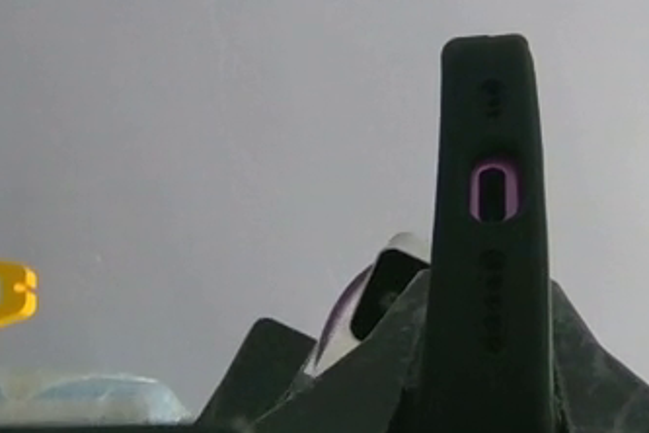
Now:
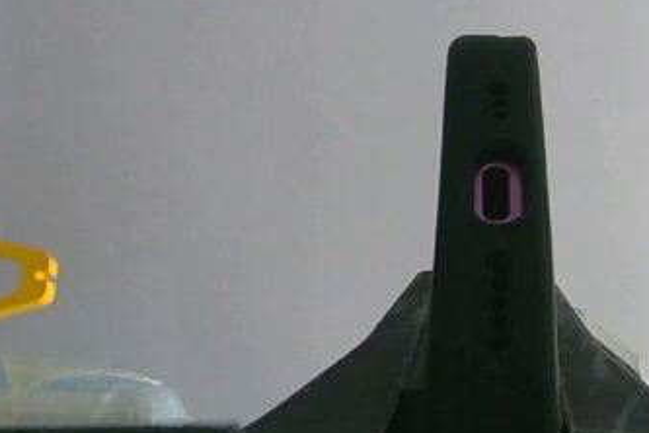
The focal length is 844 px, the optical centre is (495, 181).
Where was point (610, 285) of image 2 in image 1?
[594, 238]
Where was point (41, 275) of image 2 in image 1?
[20, 287]
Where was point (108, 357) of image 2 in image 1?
[107, 363]
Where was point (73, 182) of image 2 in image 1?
[51, 196]
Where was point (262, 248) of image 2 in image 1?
[245, 240]
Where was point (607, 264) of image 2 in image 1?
[588, 217]
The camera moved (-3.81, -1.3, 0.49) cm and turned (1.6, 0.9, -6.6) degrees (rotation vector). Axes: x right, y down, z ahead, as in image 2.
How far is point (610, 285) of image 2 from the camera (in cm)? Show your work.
Same point in image 1: (594, 238)
Lens distortion: small
With the camera's turn undone = (594, 238) rotated by (-1.6, -0.9, 6.6) degrees = (572, 272)
Parallax in x = 572 - 610 = -38 px
Pixels from centre = 572 - 495 = 77 px
Depth = (focal length × move right - pixels from centre × move ahead) / parallax = (844 × (-3.81) - 77 × 0.49) / (-38) = (-3215.64 - 37.73) / (-38) = -3253.37 / (-38) = 85.6 cm
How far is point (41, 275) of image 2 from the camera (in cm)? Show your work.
Same point in image 1: (20, 287)
Lens distortion: small
With the camera's turn undone = (20, 287) rotated by (-1.6, -0.9, 6.6) degrees = (-10, 255)
Parallax in x = -10 - 41 = -51 px
Pixels from centre = -10 - 495 = -505 px
Depth = (focal length × move right - pixels from centre × move ahead) / parallax = (844 × (-3.81) - (-505) × 0.49) / (-51) = (-3215.64 - (-247.45)) / (-51) = -2968.19 / (-51) = 58.2 cm
